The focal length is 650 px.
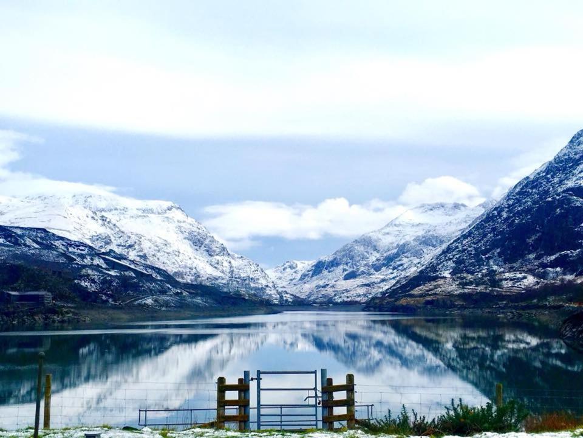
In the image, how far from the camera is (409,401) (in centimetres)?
5081

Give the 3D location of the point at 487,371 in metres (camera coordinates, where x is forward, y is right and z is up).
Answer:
(71.75, 21.63, -16.75)

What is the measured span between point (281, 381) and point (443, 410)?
75.6 feet

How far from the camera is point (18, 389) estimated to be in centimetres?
5597

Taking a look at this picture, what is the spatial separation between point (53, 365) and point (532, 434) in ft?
216

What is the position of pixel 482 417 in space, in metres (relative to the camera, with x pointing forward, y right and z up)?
(25.88, 7.58, -7.87)

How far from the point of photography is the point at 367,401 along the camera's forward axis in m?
49.0

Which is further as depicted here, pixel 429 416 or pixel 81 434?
pixel 429 416

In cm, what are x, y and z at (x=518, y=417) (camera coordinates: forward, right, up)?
(2617, 911, -794)

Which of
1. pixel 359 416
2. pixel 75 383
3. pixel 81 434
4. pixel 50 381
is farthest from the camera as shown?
pixel 75 383

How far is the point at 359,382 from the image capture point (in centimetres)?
6444

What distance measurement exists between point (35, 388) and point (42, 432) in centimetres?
3340

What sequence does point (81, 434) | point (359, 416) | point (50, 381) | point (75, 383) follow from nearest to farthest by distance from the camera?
point (81, 434) → point (50, 381) → point (359, 416) → point (75, 383)

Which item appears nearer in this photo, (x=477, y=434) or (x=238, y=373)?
(x=477, y=434)

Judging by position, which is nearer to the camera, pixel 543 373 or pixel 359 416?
pixel 359 416

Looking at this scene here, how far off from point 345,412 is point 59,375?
37.5 m

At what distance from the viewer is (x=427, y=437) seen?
24250 mm

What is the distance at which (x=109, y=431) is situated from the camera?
2552 centimetres

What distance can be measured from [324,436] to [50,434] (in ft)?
34.3

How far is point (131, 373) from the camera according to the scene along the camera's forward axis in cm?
7450

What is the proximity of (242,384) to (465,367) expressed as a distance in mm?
56274

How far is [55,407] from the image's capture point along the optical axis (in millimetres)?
47719

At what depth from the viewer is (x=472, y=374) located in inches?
2776
